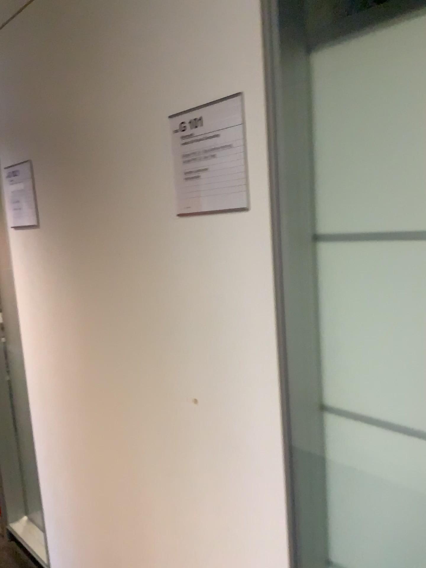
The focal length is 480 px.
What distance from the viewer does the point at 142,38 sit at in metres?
1.07

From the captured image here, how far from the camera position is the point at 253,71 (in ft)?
2.82

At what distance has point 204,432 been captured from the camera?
1102 mm

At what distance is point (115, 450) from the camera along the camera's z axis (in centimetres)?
142

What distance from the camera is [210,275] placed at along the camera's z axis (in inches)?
39.8

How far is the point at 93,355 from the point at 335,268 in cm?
83

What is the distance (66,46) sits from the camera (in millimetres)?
1312

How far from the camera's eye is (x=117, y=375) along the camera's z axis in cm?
135

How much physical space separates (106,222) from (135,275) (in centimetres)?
18

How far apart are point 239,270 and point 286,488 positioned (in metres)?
0.44

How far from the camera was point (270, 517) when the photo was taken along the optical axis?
0.98 meters

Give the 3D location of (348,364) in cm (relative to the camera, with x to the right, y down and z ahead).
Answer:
(27, 17, 92)

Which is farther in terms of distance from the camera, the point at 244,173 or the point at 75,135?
the point at 75,135

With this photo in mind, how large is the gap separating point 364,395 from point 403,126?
0.49 m

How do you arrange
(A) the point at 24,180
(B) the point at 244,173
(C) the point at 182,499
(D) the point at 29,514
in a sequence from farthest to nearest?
(D) the point at 29,514 > (A) the point at 24,180 > (C) the point at 182,499 > (B) the point at 244,173

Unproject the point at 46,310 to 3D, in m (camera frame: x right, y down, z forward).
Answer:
(-0.57, 0.11, 1.63)

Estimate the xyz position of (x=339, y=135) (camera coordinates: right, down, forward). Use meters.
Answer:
(0.23, -0.26, 0.87)

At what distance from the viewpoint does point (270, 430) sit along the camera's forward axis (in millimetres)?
946

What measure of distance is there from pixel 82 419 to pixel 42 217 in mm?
673

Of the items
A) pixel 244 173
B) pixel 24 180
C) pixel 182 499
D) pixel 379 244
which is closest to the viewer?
pixel 379 244

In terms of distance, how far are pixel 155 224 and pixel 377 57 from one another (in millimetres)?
580

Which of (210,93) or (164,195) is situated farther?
(164,195)
